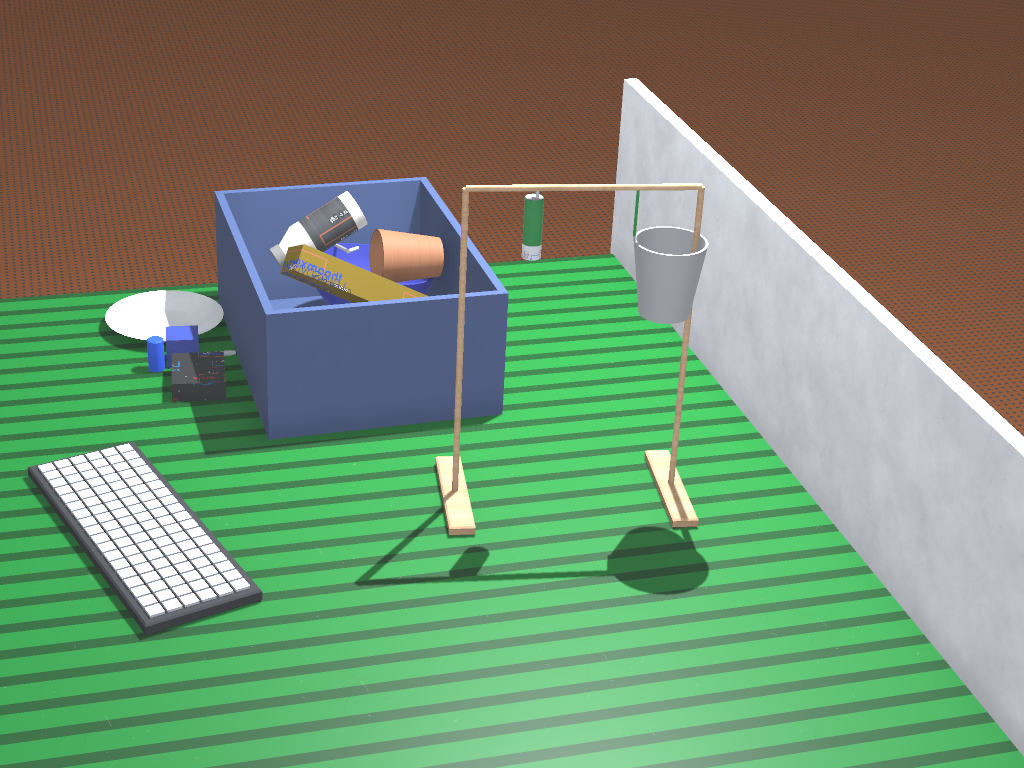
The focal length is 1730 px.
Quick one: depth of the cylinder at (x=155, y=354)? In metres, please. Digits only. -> 2.25
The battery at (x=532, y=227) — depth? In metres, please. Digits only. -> 1.87
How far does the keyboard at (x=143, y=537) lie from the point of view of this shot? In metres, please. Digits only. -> 1.89
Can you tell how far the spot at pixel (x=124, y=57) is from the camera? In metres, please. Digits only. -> 5.47
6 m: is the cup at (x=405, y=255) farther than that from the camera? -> No
